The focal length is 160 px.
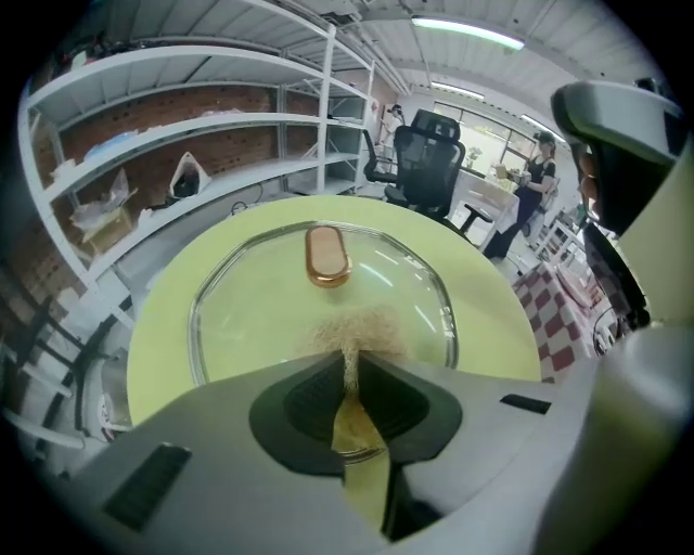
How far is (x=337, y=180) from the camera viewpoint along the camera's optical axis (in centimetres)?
249.0

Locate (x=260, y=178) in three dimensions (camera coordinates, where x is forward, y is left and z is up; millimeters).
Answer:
(1029, 645, 696)

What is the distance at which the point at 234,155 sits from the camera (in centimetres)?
123.8

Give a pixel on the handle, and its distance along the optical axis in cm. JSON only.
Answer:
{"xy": [326, 255], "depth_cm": 13.1}

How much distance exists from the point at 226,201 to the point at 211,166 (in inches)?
14.66

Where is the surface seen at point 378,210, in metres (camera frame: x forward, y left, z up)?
(0.373, -0.072, 0.147)

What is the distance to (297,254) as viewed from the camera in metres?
0.24

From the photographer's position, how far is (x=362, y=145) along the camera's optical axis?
211.5cm

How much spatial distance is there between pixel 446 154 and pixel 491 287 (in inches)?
44.06

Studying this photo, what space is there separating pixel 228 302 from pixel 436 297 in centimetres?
25.8

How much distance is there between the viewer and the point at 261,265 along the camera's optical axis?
0.21 metres

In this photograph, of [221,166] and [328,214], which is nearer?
[328,214]

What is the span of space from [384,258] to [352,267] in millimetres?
53

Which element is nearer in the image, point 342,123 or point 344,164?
point 342,123

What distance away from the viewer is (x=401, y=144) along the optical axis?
0.88 meters

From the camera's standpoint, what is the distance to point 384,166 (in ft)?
6.87

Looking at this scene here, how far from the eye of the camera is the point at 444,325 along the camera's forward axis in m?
0.17

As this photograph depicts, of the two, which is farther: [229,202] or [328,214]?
[229,202]
